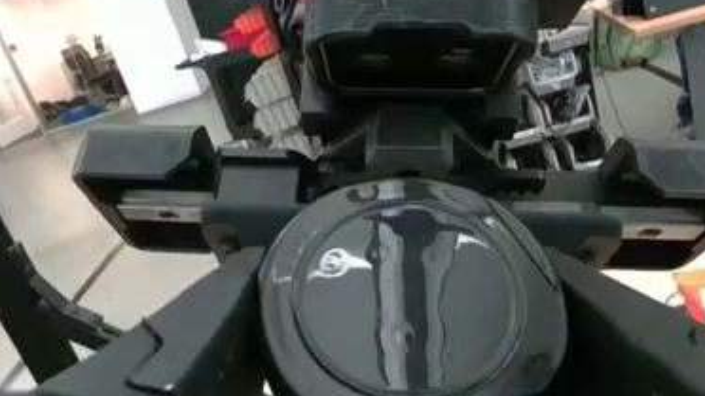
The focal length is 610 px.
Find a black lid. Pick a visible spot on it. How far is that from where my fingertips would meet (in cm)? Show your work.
Where the fingertips would meet: at (394, 270), depth ≈ 10.9 cm
Black lid: at (414, 304), depth ≈ 8.4 cm
Ahead = object depth − fingertip depth = 8.4 − 10.9 = -2.5 cm
Right of the fingertips ≈ 0.0 cm
Down from the fingertips ≈ 0.0 cm
Total distance = √(ahead² + right² + down²) = √((-2.5)² + 0.0² + 0.0²) = 2.5 cm
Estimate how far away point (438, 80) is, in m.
0.148
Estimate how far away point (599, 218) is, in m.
0.148
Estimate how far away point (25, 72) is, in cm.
508.0
